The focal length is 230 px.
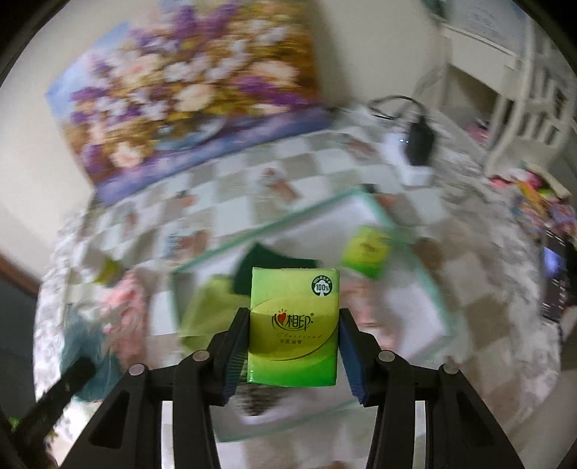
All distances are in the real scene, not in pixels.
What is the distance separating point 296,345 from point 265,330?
1.7 cm

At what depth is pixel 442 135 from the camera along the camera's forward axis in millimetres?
391

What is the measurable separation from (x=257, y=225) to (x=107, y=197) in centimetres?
44.6

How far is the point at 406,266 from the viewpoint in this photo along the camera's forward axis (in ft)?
0.809

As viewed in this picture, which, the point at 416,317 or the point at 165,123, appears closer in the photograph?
the point at 416,317

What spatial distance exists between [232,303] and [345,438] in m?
0.207

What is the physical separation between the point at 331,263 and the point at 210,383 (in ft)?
0.739

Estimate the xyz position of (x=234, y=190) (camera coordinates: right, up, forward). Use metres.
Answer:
(-0.092, 0.076, 0.369)

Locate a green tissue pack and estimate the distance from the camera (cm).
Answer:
(294, 325), 10.0 cm

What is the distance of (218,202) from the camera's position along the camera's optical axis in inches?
14.20

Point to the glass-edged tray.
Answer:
(429, 285)

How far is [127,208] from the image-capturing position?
0.425 metres

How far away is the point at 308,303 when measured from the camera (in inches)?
4.05

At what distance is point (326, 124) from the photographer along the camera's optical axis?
424 mm

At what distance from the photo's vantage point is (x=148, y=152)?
39.6 centimetres

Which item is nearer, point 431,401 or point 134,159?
point 431,401

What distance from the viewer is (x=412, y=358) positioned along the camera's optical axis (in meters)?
0.192

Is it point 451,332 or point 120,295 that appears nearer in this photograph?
point 451,332

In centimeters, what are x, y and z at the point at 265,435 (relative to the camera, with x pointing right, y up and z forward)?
(-2.4, -19.8, 15.6)
